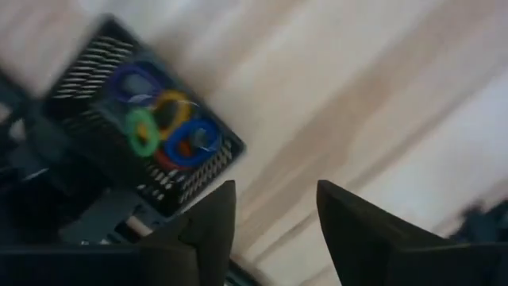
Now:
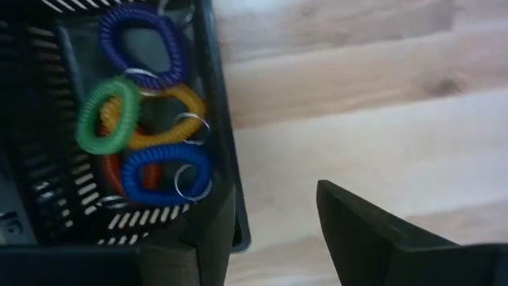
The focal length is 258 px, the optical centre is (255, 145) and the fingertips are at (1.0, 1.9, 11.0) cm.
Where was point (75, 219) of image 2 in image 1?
[163, 192]
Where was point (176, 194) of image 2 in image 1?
[203, 152]
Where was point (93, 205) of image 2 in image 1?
[169, 183]
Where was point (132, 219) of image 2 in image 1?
[193, 184]
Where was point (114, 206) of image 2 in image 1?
[180, 178]
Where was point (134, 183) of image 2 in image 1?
[177, 158]
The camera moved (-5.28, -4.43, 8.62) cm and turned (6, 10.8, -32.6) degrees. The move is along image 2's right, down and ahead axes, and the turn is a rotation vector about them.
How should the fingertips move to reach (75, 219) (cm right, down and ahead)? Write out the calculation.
Match in image 1: (163, 192)
Lens distortion: small
Corrected for the turn = (163, 192) rotated by (-6, -10.8, 32.6) degrees = (84, 146)
Disparity in y = 146 - 219 = -73 px
Pixels from centre = 146 - 145 = 1 px
Depth = (focal length * move down - pixels from centre * move ahead) / disparity = (258 * (-4.43) - 1 * 8.62) / (-73) = (-1142.94 - 8.62) / (-73) = -1151.56 / (-73) = 15.8 cm
Right of the camera: about -11.2 cm
Down from the camera: about 4.6 cm
Offset = (right, down, depth) - fingertips = (-11.2, 4.6, 15.8) - (1.0, 1.9, 11.0) = (-12.2, 2.7, 4.8) cm
Between the fingers? no
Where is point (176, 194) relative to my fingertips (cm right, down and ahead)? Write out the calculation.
Match in image 1: (203, 152)
Lens distortion: small
Corrected for the turn = (203, 152) rotated by (-6, -10.8, 32.6) degrees = (149, 134)
Disparity in y = 134 - 194 = -60 px
Pixels from centre = 134 - 145 = -11 px
Depth = (focal length * move down - pixels from centre * move ahead) / disparity = (258 * (-4.43) - (-11) * 8.62) / (-60) = (-1142.94 - (-94.82)) / (-60) = -1048.12 / (-60) = 17.5 cm
Right of the camera = (x - centre x) * depth / focal length = (176 - 255) * 17.5 / 258 = -5.4 cm
Down from the camera = (y - centre y) * depth / focal length = (194 - 145) * 17.5 / 258 = 3.3 cm
Offset = (right, down, depth) - fingertips = (-5.4, 3.3, 17.5) - (1.0, 1.9, 11.0) = (-6.4, 1.4, 6.5) cm
Between the fingers? no
